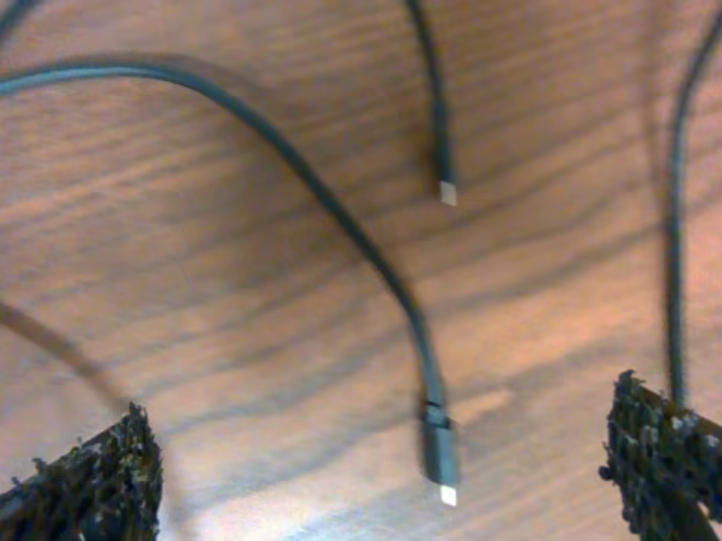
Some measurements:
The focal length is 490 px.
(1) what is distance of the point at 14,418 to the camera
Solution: ~0.141 m
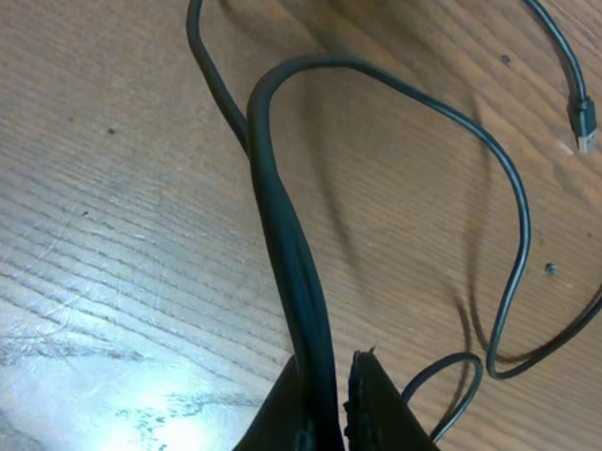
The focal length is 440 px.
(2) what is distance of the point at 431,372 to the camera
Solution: ~0.261 m
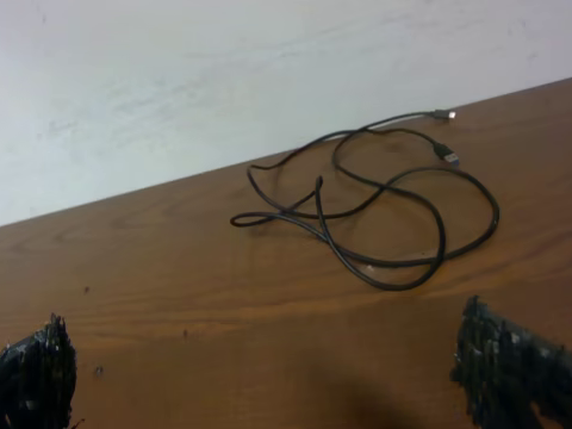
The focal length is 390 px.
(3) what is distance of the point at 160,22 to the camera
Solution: ~0.521 m
